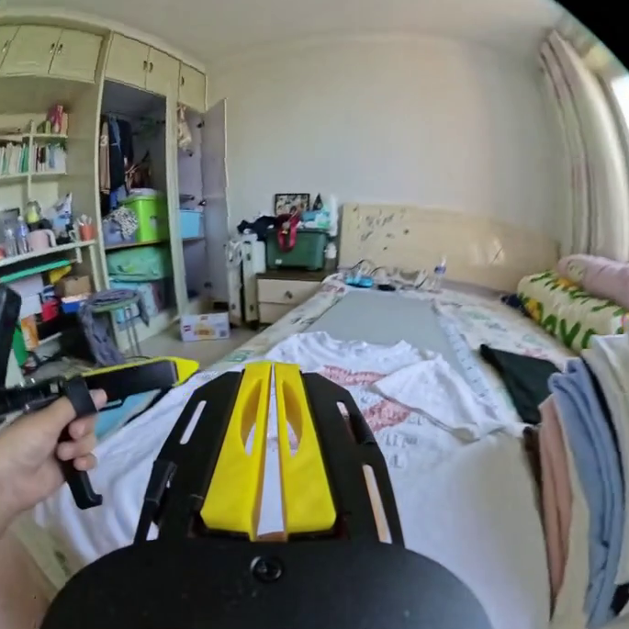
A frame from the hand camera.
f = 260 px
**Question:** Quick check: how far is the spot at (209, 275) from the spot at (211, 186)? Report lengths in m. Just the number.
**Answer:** 1.64

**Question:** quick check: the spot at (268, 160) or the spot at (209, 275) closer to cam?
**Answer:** spot at (268, 160)

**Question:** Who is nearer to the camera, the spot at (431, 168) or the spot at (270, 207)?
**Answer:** spot at (431, 168)

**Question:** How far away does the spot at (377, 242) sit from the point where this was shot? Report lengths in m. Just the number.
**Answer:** 3.71

